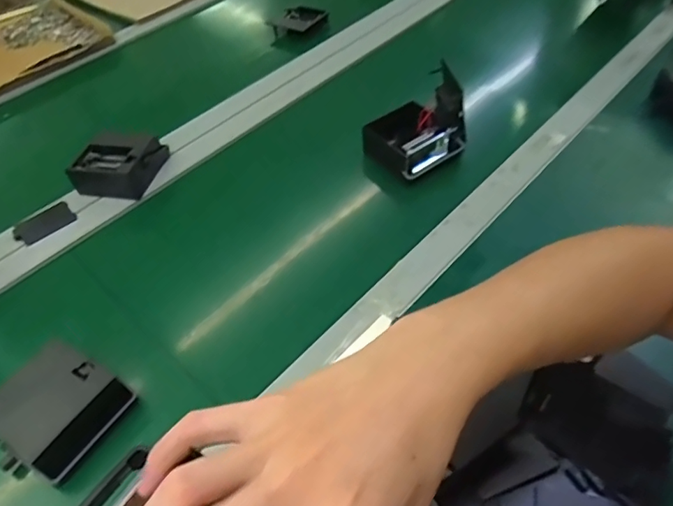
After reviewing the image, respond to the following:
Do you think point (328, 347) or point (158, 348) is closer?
point (328, 347)

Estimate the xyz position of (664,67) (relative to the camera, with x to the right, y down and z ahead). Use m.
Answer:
(0.421, -0.238, 0.675)

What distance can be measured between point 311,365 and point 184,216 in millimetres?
550

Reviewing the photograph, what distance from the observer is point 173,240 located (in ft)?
3.204

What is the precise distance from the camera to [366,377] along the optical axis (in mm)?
232

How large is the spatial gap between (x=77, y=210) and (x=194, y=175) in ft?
0.991

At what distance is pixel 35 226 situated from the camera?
24.36 inches

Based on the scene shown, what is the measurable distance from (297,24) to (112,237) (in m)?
0.497

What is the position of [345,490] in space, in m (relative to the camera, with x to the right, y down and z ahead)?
(0.003, 0.089, 0.197)

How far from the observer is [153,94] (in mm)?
1035

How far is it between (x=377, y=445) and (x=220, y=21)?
0.915 m

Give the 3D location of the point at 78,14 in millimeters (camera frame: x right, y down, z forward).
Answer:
(-488, -451, 996)

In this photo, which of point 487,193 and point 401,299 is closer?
point 401,299

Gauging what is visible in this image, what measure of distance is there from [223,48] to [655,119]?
71.4cm

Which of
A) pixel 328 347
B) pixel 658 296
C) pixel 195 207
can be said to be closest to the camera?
pixel 658 296

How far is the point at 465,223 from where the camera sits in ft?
1.876

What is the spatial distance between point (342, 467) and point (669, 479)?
1.106 ft

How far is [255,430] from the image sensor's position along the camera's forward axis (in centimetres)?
22.3

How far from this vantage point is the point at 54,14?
1.018m

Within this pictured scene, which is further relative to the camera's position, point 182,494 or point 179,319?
point 179,319

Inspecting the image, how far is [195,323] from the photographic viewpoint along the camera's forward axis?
1.058 metres

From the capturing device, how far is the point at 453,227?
0.567 m

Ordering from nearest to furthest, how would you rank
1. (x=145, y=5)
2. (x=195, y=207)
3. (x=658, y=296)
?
(x=658, y=296) → (x=195, y=207) → (x=145, y=5)
